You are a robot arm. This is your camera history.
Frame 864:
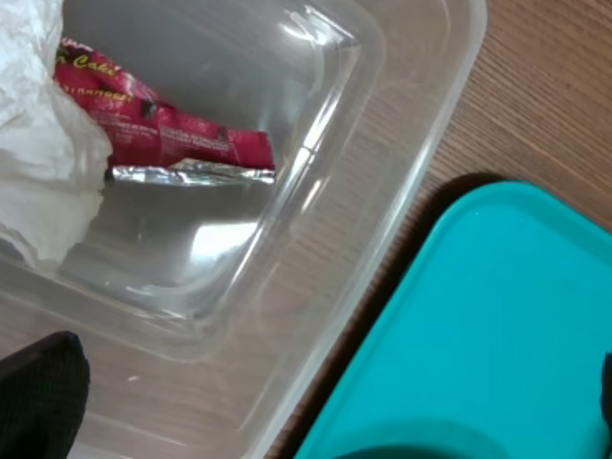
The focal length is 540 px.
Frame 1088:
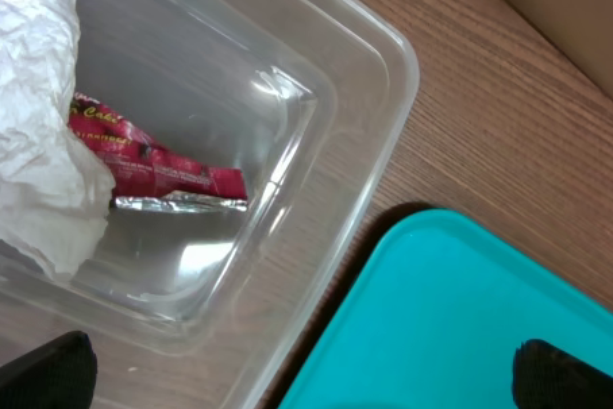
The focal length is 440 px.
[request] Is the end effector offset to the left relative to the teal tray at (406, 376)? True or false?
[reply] True.
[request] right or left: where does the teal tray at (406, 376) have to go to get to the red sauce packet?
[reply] Left.
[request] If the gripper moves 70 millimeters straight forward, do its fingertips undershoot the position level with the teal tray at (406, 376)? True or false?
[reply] True.
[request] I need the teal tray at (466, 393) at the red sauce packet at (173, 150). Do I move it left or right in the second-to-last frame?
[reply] Left.
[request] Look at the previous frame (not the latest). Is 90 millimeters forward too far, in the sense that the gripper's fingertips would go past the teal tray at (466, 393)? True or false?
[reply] False.
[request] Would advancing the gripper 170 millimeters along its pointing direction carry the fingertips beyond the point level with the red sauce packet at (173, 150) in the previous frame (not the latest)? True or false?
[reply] True.
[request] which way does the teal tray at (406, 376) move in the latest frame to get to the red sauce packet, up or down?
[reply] Up.
